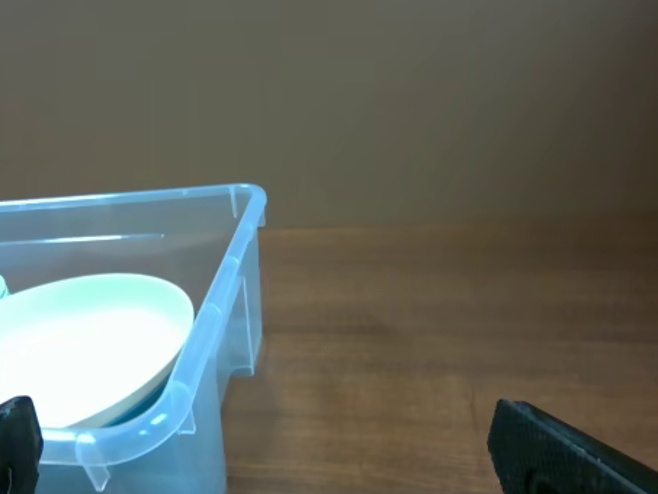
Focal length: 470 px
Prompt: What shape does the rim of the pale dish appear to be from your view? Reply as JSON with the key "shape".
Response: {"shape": "oval"}

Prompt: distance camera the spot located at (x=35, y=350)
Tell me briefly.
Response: Maybe 35.9 centimetres.

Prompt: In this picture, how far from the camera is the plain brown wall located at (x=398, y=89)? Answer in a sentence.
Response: It's roughly 55.4 centimetres from the lens.

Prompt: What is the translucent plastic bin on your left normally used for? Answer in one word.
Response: Storage

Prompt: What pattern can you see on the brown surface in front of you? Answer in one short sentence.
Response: It has a wood-grain pattern.

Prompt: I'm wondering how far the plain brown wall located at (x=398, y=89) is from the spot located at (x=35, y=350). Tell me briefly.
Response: Just about 45.8 centimetres.

